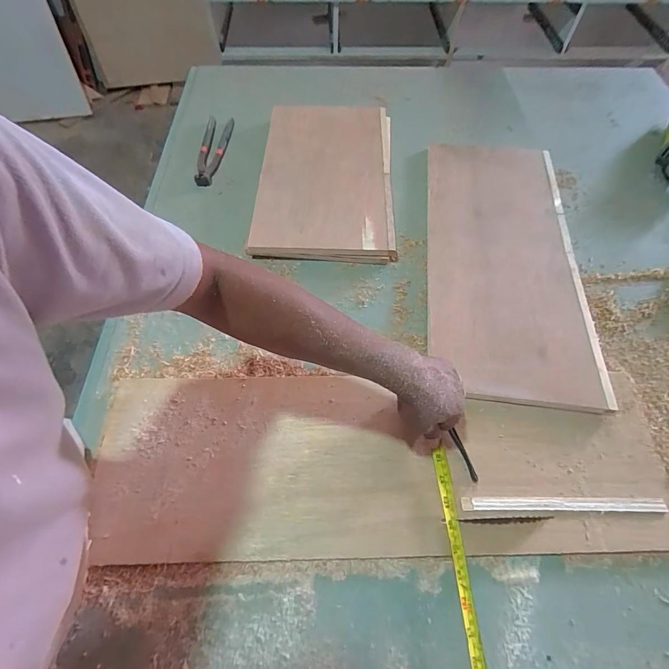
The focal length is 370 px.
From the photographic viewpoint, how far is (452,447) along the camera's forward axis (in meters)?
0.487

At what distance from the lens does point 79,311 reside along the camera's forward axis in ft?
0.824

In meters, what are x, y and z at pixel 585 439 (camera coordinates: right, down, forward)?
(0.345, 0.145, 0.506)

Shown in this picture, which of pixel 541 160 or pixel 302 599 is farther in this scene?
pixel 541 160

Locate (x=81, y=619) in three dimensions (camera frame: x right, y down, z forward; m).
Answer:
(-0.275, 0.310, 0.401)

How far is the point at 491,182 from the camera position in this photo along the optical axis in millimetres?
755

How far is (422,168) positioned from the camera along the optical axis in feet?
2.539

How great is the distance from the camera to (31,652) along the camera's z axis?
0.263 m

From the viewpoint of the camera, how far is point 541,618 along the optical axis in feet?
1.357

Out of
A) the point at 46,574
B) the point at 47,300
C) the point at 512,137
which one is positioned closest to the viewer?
the point at 47,300

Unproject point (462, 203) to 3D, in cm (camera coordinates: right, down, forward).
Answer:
(25.0, -25.6, 72.1)

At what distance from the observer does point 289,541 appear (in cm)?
43.6

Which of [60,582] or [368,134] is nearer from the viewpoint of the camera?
[60,582]

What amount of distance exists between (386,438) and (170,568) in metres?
0.299

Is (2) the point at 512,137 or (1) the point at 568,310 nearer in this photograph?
(1) the point at 568,310

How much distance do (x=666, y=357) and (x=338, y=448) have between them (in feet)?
1.785

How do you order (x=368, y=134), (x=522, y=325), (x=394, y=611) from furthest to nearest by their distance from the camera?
(x=368, y=134), (x=522, y=325), (x=394, y=611)

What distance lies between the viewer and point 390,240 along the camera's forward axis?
64.6 cm

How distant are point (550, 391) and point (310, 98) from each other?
1.042 m

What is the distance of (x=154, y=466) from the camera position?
0.477 m

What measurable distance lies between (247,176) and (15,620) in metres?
0.717

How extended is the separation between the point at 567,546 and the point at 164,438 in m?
0.524

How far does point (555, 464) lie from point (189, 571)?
1.559ft
